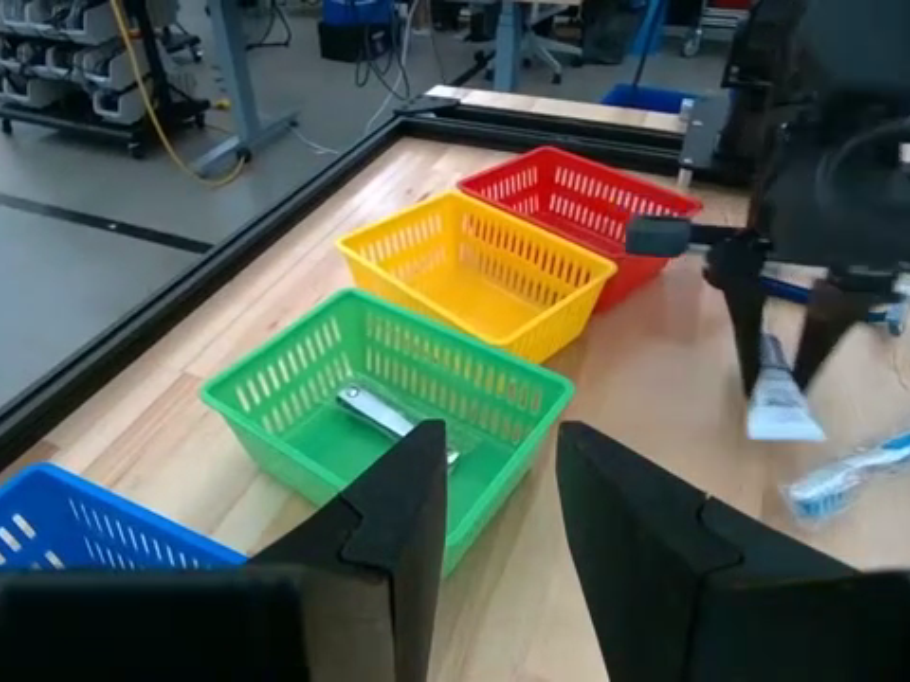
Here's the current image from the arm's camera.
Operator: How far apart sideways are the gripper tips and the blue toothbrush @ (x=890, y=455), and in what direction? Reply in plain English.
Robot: That's 0.228 m to the right.
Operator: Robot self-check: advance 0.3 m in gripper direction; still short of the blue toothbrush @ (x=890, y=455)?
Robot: No.
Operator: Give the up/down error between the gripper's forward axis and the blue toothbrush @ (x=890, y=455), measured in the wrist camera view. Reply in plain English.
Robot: Just 0.113 m down.
